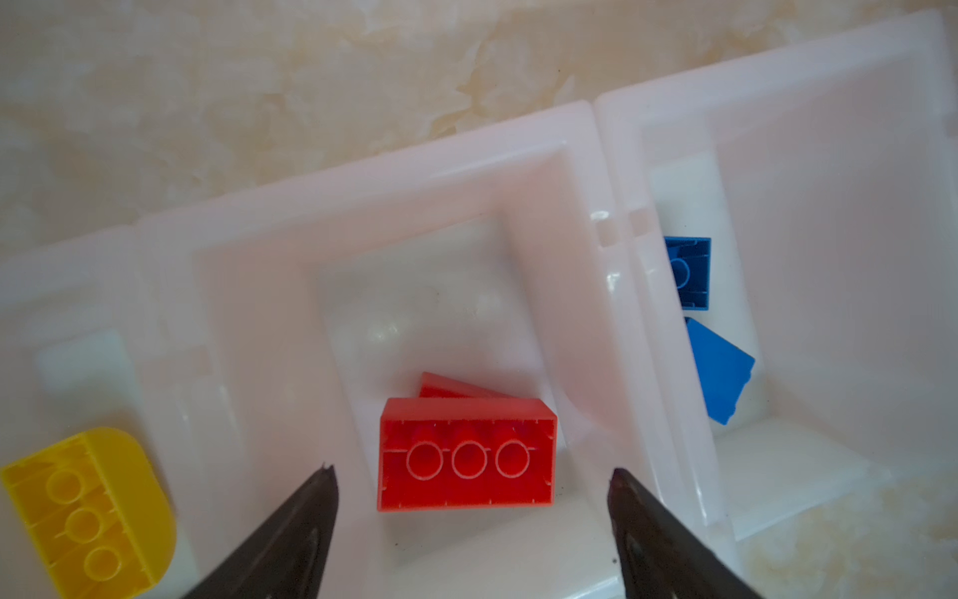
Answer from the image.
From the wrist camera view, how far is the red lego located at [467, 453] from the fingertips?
Approximately 30 millimeters.
